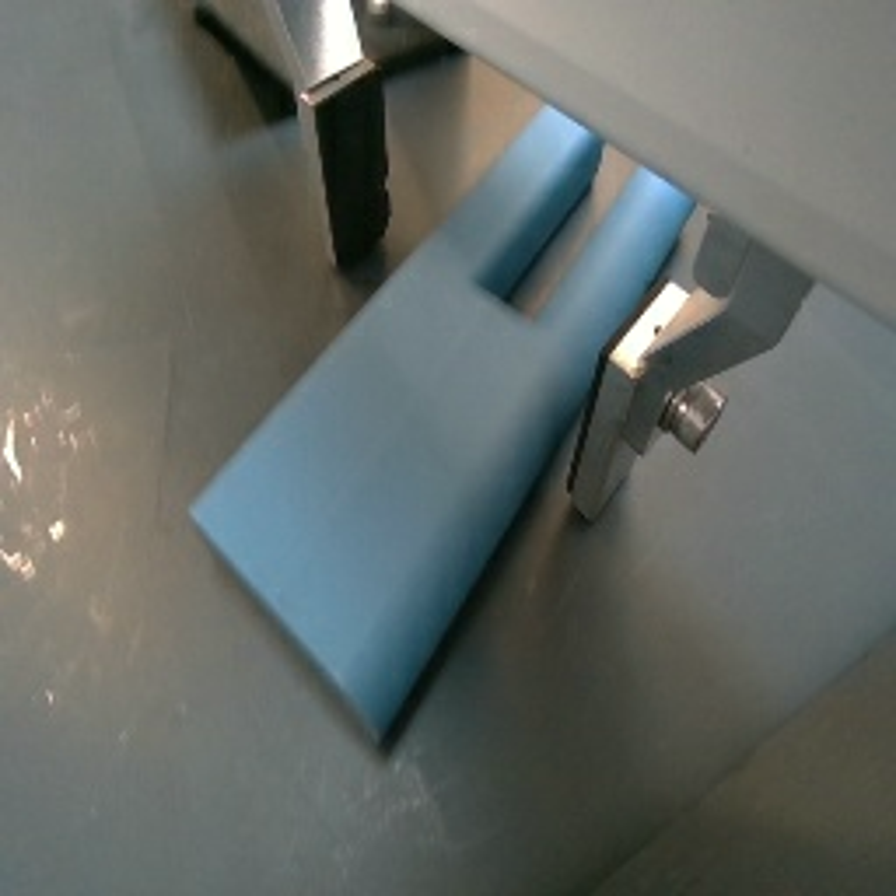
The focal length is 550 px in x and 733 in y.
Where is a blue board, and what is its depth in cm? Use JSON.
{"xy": [376, 495], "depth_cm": 11.3}
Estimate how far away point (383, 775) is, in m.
0.108
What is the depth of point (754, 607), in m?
0.122
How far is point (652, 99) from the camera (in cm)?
6.3
